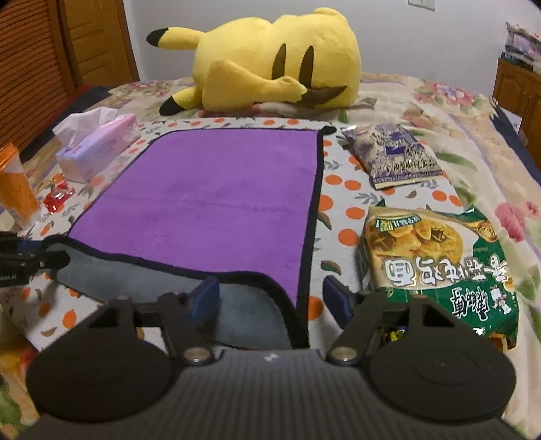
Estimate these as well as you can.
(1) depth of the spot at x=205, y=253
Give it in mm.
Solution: 219mm
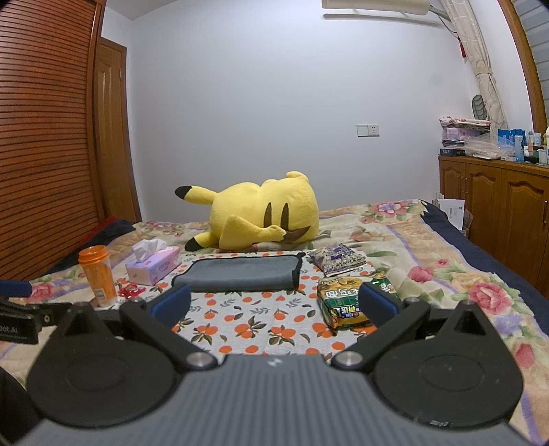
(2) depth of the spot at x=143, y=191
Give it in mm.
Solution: 2045mm
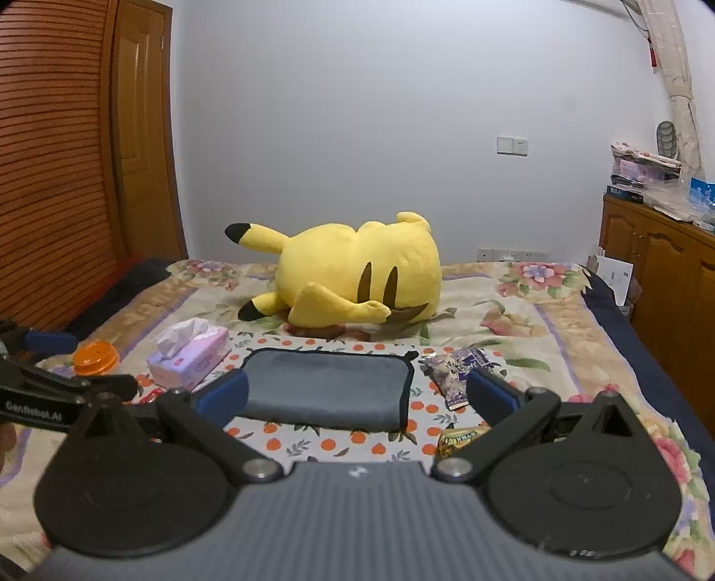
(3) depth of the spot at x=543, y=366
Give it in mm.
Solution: 559mm
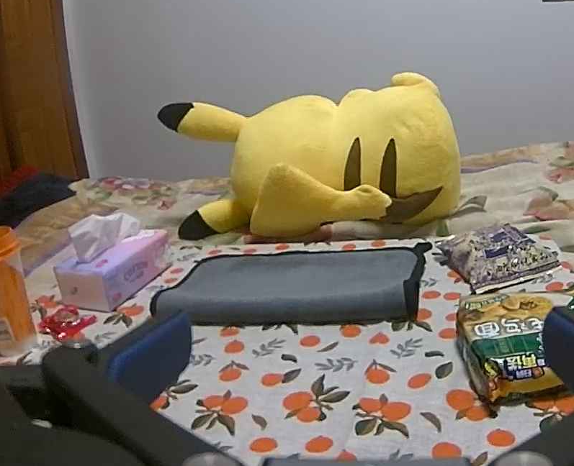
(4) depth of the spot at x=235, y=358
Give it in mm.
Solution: 513mm
